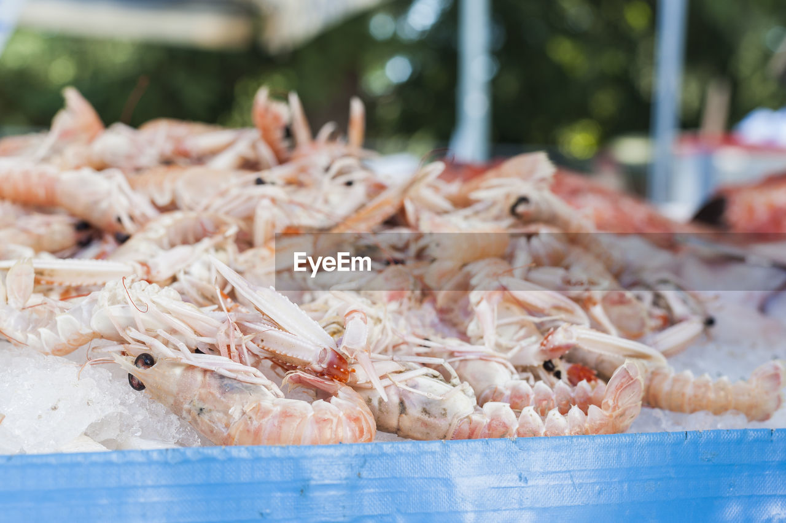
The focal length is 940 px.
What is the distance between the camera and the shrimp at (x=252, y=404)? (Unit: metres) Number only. 0.349
